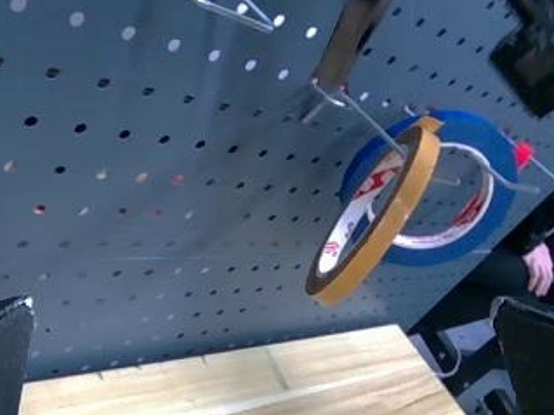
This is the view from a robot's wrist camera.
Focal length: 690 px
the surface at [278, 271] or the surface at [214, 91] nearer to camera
The surface at [214, 91].
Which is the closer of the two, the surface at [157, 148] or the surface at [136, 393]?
The surface at [157, 148].
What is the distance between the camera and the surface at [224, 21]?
About 297 mm.
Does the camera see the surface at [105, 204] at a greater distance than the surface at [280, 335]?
No.
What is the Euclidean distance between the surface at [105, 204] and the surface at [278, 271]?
About 179 mm.
